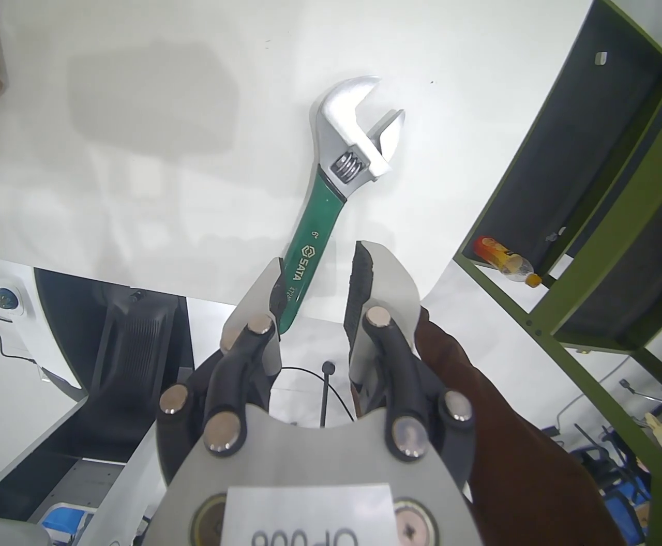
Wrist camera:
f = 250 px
[request] How long would a straight line from the green-handled wrench seen at (332,197) to the orange bottle seen at (507,260) be?
Options: 72.9 cm | 122.2 cm
[reply] 72.9 cm
[request] Distance from camera to the green-framed shelf seen at (584,269): does it exceed 70 cm?
Options: No | Yes
[reply] No
[request] Depth of the green-handled wrench seen at (332,197) from the viewer?
Options: 6.5 cm | 12.2 cm | 3.5 cm
[reply] 12.2 cm
[request] Say the depth of point (62,105).
Options: 3.0 cm | 5.5 cm | 10.2 cm | 18.7 cm
[reply] 10.2 cm
[request] How far from the camera would you say the orange bottle seen at (507,260) is?
Options: 64.9 cm | 119.7 cm
[reply] 64.9 cm
